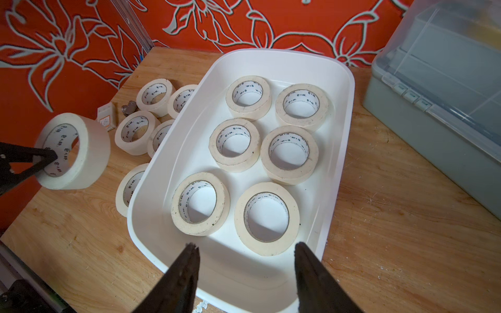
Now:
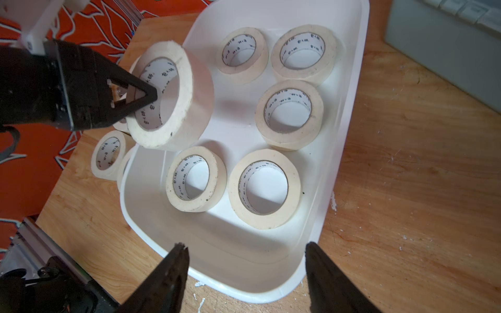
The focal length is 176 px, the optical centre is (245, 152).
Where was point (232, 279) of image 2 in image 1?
[240, 302]
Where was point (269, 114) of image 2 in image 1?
[271, 151]
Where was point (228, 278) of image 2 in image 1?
[236, 301]
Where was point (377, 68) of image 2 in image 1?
[358, 126]
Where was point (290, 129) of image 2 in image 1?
[291, 167]
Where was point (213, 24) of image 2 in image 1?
[227, 69]
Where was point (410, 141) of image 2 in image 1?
[383, 187]
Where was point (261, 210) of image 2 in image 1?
[262, 238]
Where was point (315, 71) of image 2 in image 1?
[312, 122]
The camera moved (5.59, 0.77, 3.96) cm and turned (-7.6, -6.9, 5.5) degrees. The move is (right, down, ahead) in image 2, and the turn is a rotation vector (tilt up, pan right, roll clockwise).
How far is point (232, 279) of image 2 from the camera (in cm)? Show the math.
In image 1: (240, 302)
Lens distortion: small, but non-square pixels can throw off triangulation
Estimated depth: about 21.5 cm
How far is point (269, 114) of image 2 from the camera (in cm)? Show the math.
In image 1: (271, 151)
Lens distortion: small
Corrected for the turn = (271, 151) rotated by (7.6, 6.9, -5.5) degrees = (292, 124)
Parallax in x = 292 - 269 = 23 px
Pixels from centre = 292 - 245 = 47 px
Depth = (focal length * move right - pixels from centre * move ahead) / parallax = (176 * 5.59 - 47 * 3.96) / 23 = (983.84 - 186.12) / 23 = 797.72 / 23 = 34.7 cm
